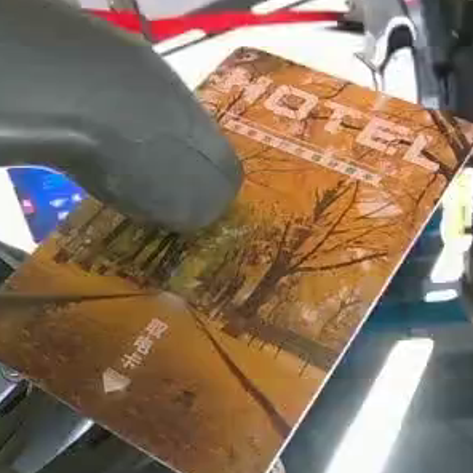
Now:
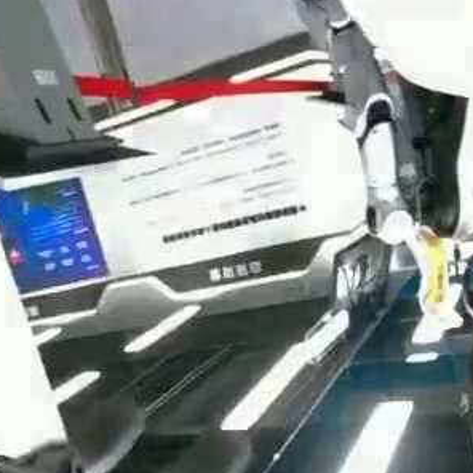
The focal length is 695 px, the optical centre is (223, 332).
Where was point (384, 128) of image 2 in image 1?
[405, 54]
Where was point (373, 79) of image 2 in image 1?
[393, 1]
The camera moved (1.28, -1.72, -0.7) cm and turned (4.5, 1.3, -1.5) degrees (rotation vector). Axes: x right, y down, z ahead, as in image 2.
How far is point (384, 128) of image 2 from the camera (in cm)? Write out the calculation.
Same point in image 1: (405, 54)
Lens distortion: small
With the camera's turn undone = (405, 54) rotated by (-4.5, -1.3, 1.5) degrees = (390, 121)
Disparity in y = 121 - 128 = -7 px, too small to triangulate
Depth ≈ 174.5 cm
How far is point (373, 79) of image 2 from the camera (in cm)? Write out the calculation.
Same point in image 1: (393, 1)
Lens distortion: small
With the camera's turn undone = (393, 1) rotated by (-4.5, -1.3, 1.5) degrees = (379, 71)
Disparity in y = 71 - 79 = -8 px, too small to triangulate
Depth ≈ 172.0 cm
